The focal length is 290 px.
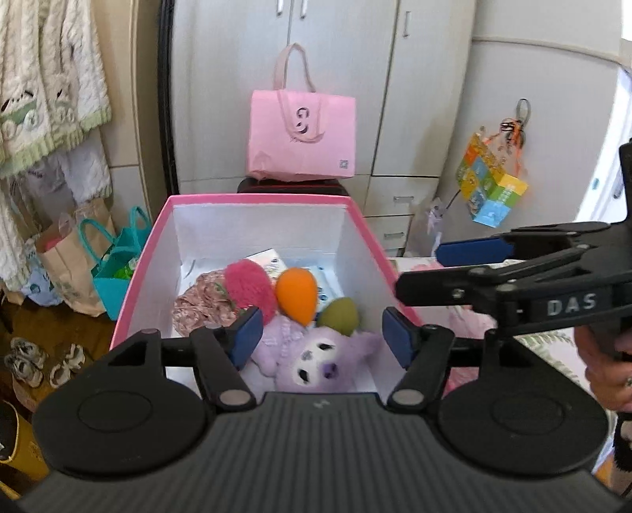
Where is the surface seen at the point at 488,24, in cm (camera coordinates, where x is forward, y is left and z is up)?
(74.8, -64.9, 84.1)

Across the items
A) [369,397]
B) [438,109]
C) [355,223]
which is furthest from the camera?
[438,109]

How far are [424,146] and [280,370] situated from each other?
1.076 metres

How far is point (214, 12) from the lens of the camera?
615 mm

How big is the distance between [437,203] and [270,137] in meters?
0.772

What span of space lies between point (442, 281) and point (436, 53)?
3.517 feet

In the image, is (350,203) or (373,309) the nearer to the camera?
(373,309)

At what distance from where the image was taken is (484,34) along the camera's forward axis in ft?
2.584

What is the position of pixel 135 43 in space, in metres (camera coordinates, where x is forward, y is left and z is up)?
(0.663, 0.614, 0.670)

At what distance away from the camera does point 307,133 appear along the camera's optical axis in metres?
0.813

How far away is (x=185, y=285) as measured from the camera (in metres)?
0.322

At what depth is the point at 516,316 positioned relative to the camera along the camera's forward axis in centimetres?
8.9

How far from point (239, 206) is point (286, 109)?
0.594 meters

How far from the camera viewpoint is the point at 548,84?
22.78 inches

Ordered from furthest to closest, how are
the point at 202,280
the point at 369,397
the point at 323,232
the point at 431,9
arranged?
the point at 431,9
the point at 323,232
the point at 202,280
the point at 369,397

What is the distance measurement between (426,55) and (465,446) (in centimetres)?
112.7

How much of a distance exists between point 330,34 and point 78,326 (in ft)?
4.742

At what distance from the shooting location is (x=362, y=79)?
86.1 cm

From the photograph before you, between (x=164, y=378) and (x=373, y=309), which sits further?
(x=373, y=309)

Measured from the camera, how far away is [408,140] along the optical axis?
1.042m

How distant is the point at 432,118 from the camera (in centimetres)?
100.7

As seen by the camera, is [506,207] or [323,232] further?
[506,207]

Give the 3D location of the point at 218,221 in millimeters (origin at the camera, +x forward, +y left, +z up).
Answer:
(314, 112, 25)
